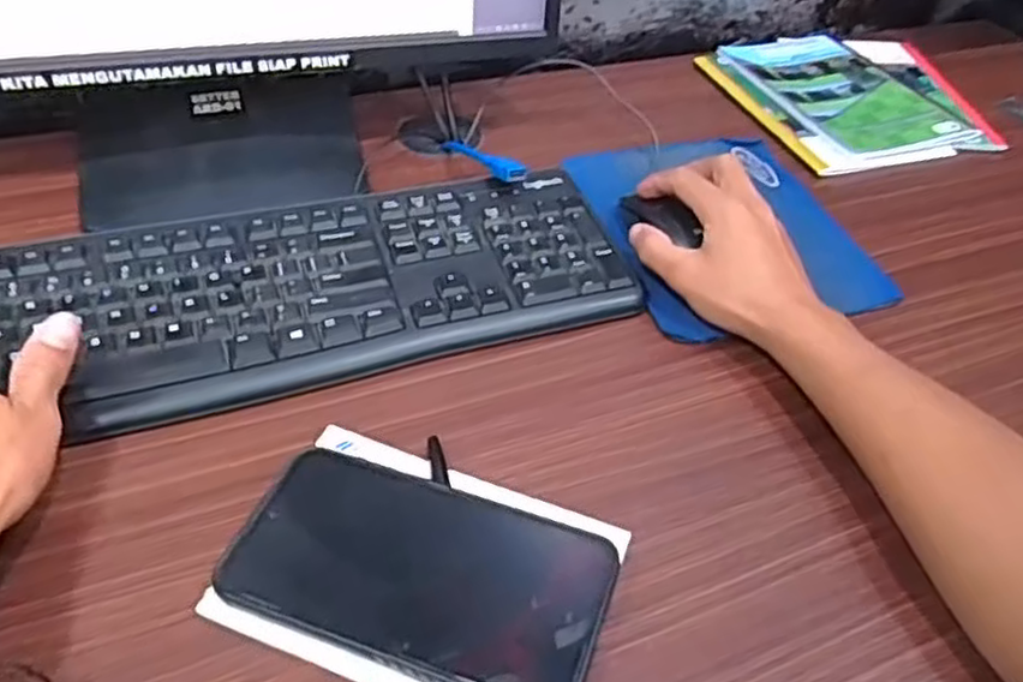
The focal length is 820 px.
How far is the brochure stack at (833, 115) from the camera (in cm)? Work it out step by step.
Endpoints: (695, 59), (1007, 147)
Actual span ≈ 29.9 cm
Span in pixels = √((1007 − 695)² + (147 − 59)²) = 324 px
Depth = focal length × actual span / span in pixels = 820 × 29.9 / 324 = 75.7 cm
